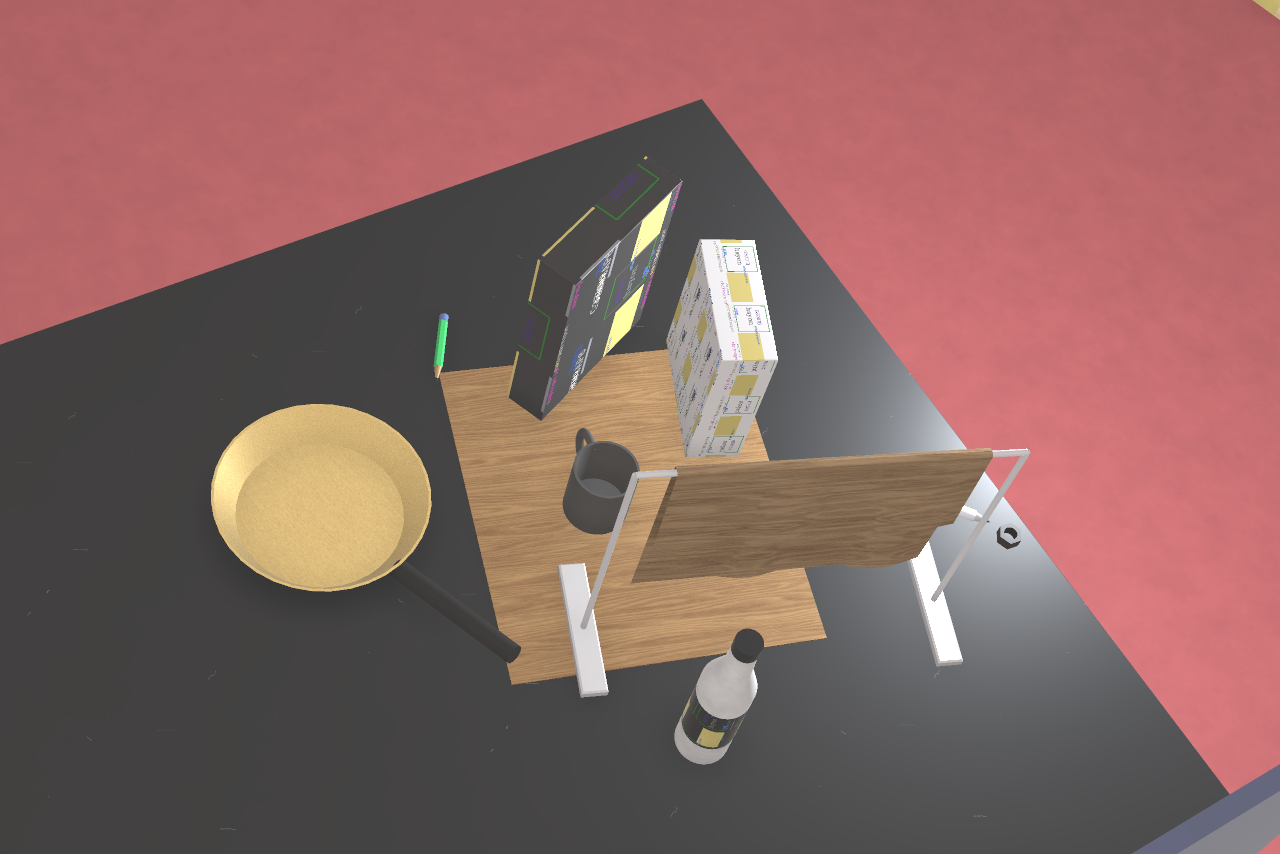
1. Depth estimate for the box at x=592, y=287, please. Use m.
2.23
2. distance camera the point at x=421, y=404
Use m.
2.37
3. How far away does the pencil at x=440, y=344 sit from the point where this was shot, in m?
2.41
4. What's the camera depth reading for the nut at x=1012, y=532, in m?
2.42
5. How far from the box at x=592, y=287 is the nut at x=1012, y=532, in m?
0.60
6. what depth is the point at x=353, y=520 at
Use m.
2.26
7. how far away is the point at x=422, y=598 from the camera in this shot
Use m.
2.19
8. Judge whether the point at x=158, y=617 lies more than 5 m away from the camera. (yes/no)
no
